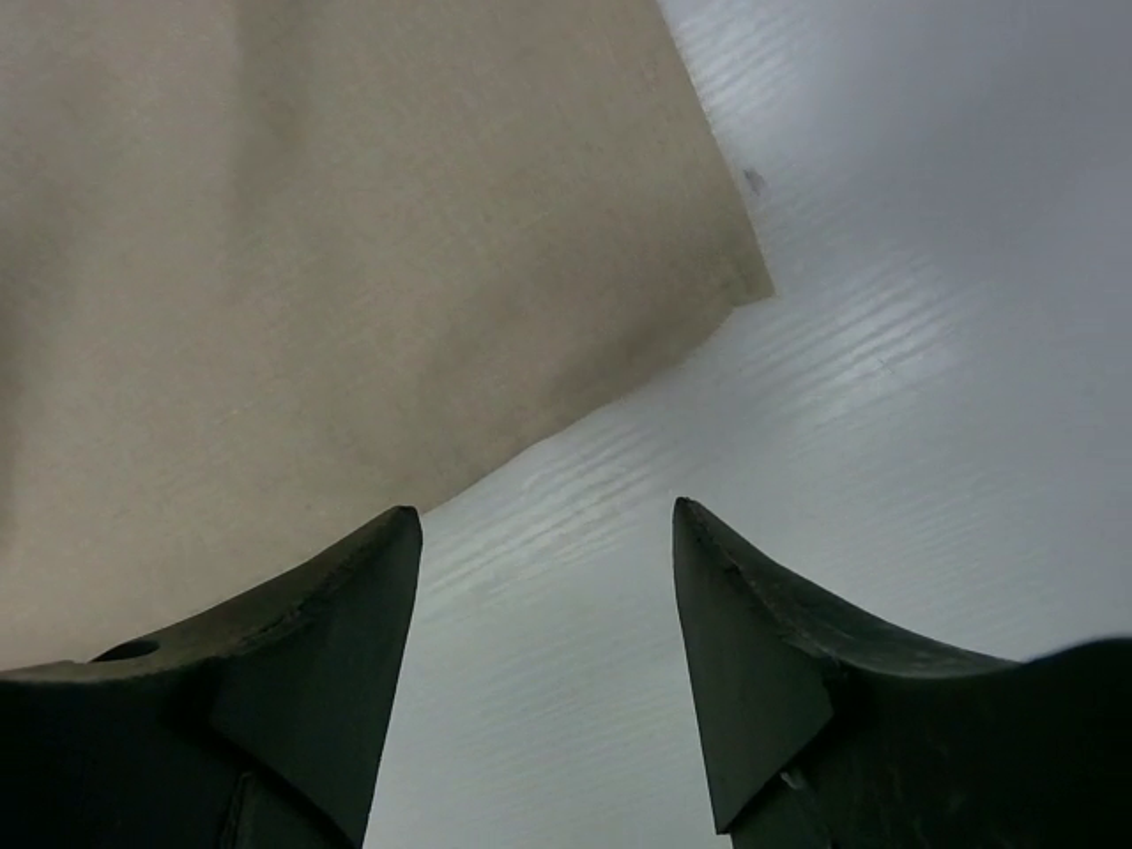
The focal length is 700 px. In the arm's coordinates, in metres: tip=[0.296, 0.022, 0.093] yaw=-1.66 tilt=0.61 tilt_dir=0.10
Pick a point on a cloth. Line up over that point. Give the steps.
Cloth: pixel (336, 248)
Going straight down, the gripper lands at: (584, 430)
Gap right in the image ≈ -0.072 m
Gap up in the image ≈ 0.056 m
Image right, in the arm's axes = (cos(yaw), sin(yaw)) = (cos(-1.66), sin(-1.66)) = (-0.089, -0.996)
Image up, in the arm's axes = (-sin(yaw), cos(yaw)) = (0.996, -0.089)
Move = gap right * image right + gap up * image up = -0.072 * (-0.089, -0.996) + 0.056 * (0.996, -0.089) = (0.062, 0.067) m
New position = tip + move = (0.296, 0.022) + (0.062, 0.067) = (0.358, 0.089) m
Distance to move = sqrt(0.062^2 + 0.067^2) = 0.091 m
Lined up already (within 0.02 m)? 0.091 >= 0.02, so no
